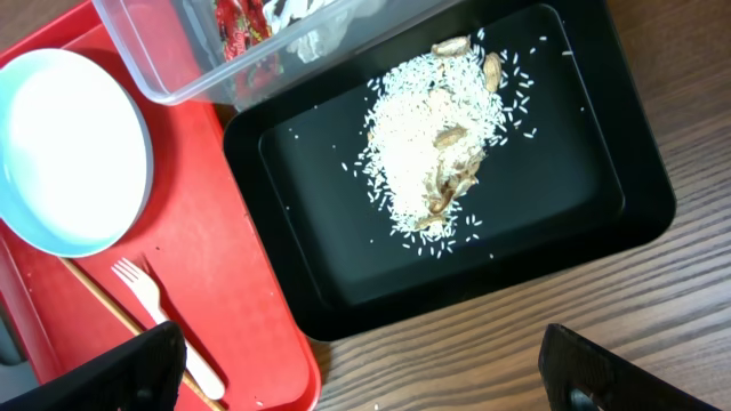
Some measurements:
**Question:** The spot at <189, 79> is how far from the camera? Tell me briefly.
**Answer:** I'd estimate 26.3 centimeters.

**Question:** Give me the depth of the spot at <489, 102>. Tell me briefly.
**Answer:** Roughly 27.2 centimeters.

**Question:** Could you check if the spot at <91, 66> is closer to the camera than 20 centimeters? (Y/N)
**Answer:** N

